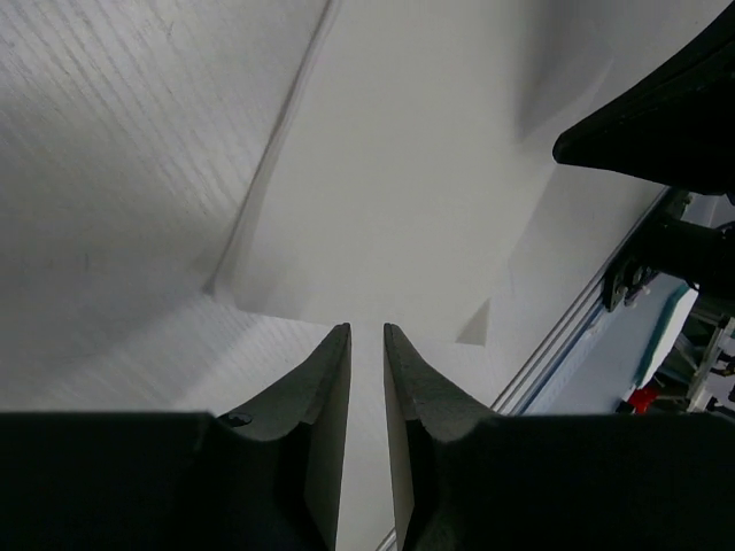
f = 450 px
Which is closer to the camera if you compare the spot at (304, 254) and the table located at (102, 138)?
The table located at (102, 138)

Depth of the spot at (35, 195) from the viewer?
Approximately 107mm

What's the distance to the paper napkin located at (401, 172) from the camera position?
Approximately 190mm

